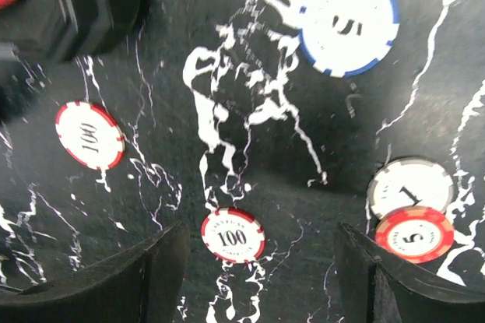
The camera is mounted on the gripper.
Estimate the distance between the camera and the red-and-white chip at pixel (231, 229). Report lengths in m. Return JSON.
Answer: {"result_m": 0.20}
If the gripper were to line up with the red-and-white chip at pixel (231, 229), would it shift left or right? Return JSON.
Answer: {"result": "left"}
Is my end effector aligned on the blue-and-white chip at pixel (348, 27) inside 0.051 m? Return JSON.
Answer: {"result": false}
